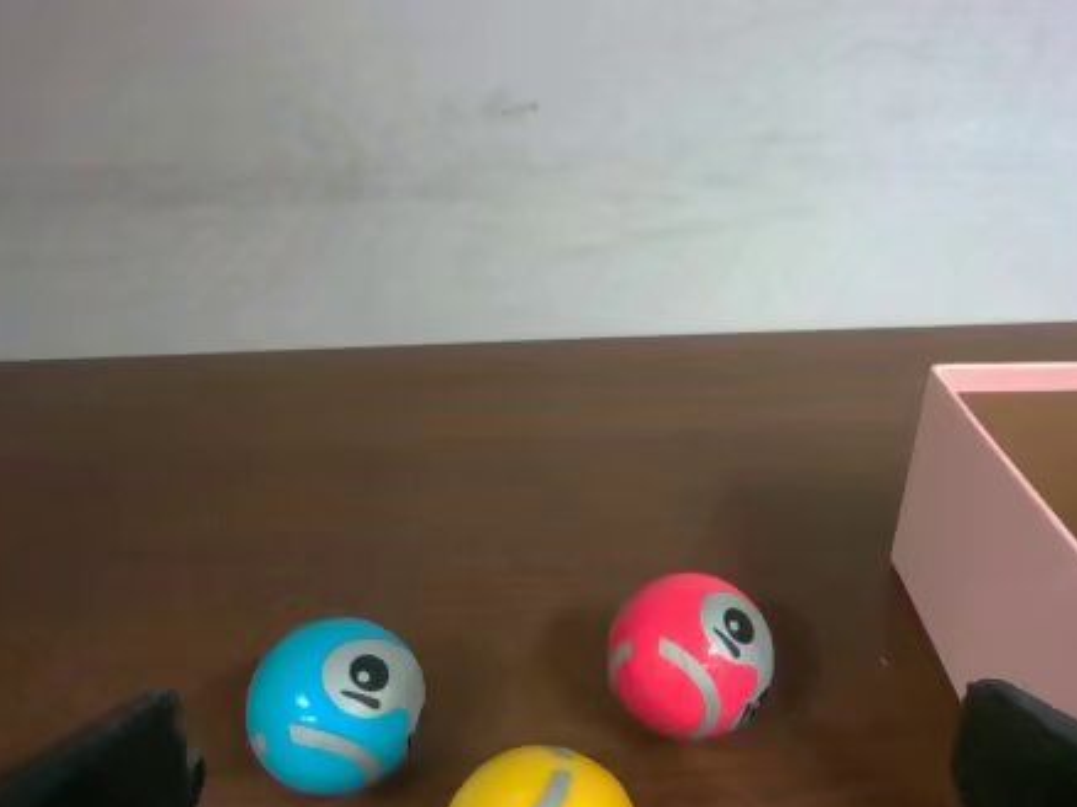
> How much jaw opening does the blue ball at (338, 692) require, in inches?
2
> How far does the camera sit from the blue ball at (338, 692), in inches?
10
